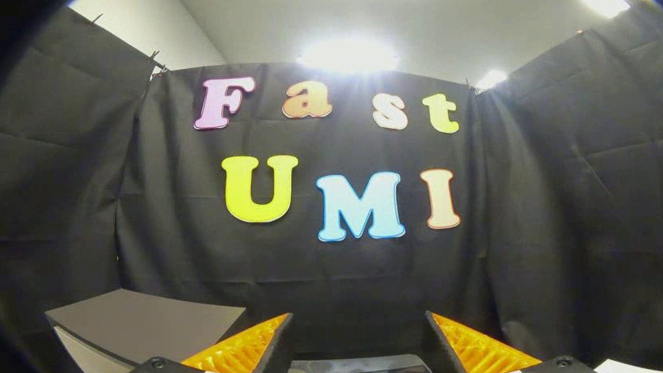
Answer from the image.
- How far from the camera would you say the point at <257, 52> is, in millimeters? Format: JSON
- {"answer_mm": 2113}
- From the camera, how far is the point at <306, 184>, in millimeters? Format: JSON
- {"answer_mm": 1115}
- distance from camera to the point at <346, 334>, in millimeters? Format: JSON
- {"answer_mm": 953}
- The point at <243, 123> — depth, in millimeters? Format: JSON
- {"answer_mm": 1164}
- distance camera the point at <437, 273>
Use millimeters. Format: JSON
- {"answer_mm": 1031}
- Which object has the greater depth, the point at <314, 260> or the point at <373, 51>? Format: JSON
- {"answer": "point at <373, 51>"}
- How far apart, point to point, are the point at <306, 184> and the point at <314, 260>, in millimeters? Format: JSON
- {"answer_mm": 358}
